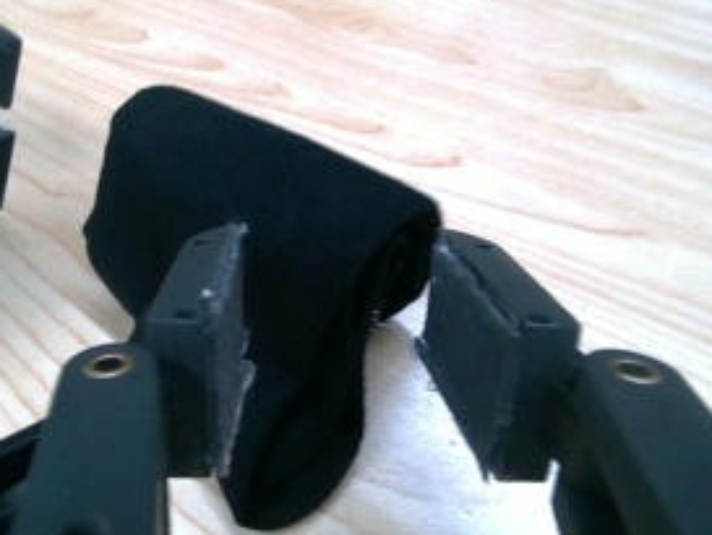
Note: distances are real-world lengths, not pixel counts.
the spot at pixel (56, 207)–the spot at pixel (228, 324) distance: 163 millimeters
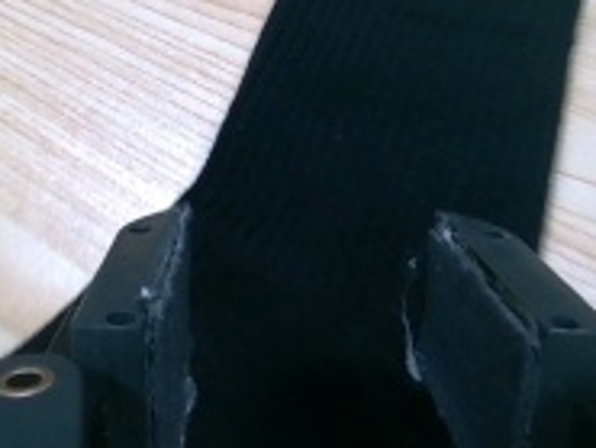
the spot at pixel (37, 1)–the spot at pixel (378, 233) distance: 119 millimeters
